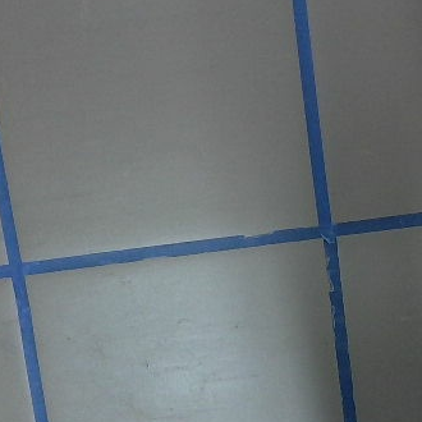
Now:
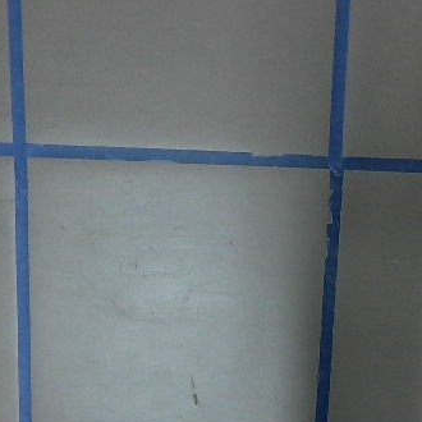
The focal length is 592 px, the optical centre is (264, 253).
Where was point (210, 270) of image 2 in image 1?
[221, 357]
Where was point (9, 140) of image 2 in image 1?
[5, 262]
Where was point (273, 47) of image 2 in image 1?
[246, 131]
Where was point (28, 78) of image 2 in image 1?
[15, 200]
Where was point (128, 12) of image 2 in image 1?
[101, 121]
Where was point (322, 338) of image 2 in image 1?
[345, 406]
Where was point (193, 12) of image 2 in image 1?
[164, 111]
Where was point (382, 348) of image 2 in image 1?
[407, 407]
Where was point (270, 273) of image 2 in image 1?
[281, 350]
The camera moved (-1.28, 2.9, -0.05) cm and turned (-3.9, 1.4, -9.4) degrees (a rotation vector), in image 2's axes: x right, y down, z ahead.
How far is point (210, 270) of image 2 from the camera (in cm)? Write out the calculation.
Same point in image 1: (221, 357)
Lens distortion: small
With the camera's turn undone = (221, 357) rotated by (3.9, -1.4, 9.4) degrees = (194, 307)
Parallax in y = 307 - 270 = 37 px
Pixels from centre = 307 - 253 = 54 px
Depth = (focal length * move down - pixels from centre * move ahead) / parallax = (592 * 2.9 - 54 * (-0.05)) / 37 = (1716.8 - (-2.7)) / 37 = 1719.5 / 37 = 46.5 cm
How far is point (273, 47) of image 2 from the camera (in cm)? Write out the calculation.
Same point in image 1: (246, 131)
Lens distortion: small
With the camera's turn undone = (246, 131) rotated by (3.9, -1.4, 9.4) degrees = (255, 86)
Parallax in y = 86 - 47 = 39 px
Pixels from centre = 86 - 253 = -167 px
Depth = (focal length * move down - pixels from centre * move ahead) / parallax = (592 * 2.9 - (-167) * (-0.05)) / 39 = (1716.8 - 8.35) / 39 = 1708.45 / 39 = 43.8 cm
